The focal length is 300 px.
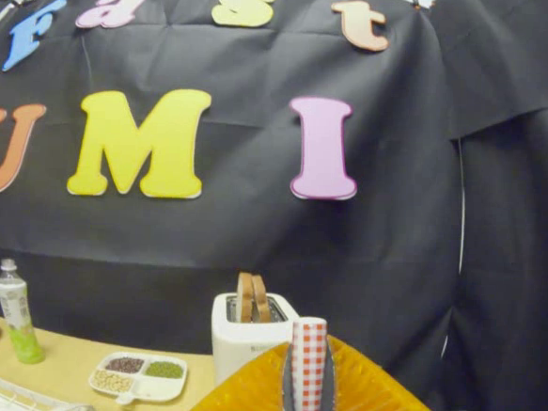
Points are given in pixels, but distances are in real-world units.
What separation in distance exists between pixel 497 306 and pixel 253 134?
763mm

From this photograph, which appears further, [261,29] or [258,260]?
[261,29]

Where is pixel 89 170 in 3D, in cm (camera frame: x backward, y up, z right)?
(-63.4, 10.4, -45.2)

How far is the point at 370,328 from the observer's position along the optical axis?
2.229ft

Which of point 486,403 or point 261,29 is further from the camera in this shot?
point 261,29

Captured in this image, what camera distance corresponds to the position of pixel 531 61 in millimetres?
431

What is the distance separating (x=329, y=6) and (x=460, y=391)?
145.6 centimetres

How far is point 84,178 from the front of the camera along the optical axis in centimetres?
62.9

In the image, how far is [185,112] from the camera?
27.36 inches

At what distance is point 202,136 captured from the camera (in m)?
0.696

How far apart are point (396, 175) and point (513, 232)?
0.355 metres

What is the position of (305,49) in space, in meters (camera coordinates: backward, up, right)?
(-0.774, 0.528, 0.078)

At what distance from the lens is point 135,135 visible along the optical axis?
0.666 meters

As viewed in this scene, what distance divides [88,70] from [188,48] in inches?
11.75

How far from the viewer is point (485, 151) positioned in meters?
0.639

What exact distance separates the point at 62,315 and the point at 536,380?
1.107m

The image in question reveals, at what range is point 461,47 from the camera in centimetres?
69.6

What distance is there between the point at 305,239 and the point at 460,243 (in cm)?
43.9

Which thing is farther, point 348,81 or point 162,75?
point 348,81

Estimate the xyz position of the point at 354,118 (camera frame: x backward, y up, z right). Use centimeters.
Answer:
(-75.5, 26.6, 20.8)

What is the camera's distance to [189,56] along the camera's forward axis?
71.1 cm
